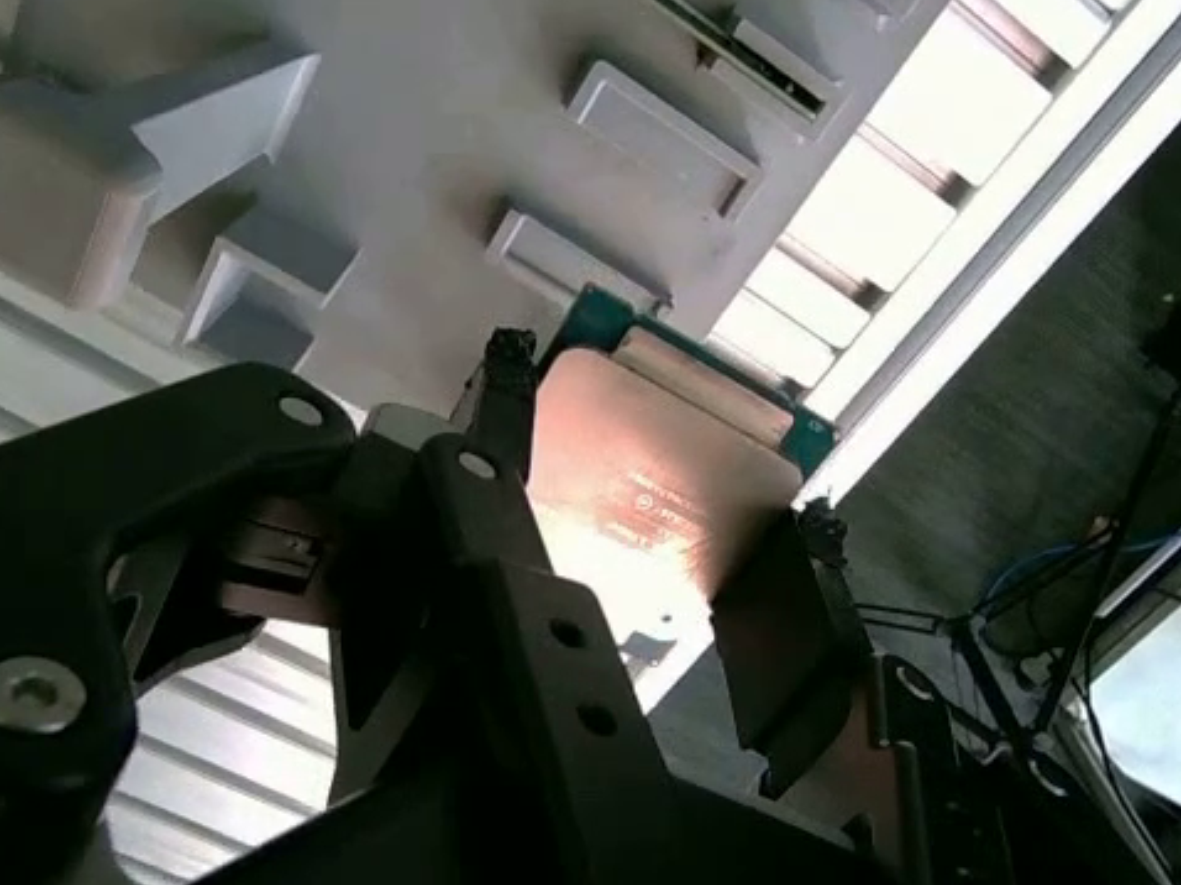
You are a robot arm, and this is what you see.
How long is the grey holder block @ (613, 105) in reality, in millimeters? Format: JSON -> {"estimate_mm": 56}
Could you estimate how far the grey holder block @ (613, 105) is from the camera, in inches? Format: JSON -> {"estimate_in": 10.7}
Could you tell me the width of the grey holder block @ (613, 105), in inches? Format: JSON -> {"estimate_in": 0.7}
